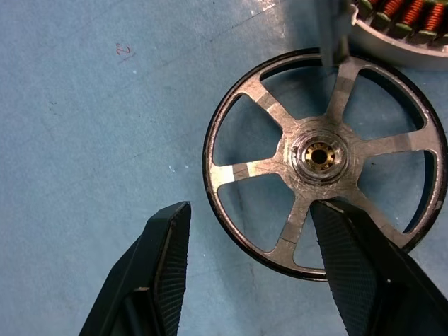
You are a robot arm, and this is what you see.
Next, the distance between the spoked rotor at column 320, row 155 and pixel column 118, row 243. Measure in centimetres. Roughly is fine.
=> 13 cm
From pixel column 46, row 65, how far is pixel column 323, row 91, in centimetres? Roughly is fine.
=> 16 cm
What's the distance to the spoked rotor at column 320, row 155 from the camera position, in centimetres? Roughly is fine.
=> 10 cm
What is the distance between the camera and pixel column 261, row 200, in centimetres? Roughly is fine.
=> 14 cm
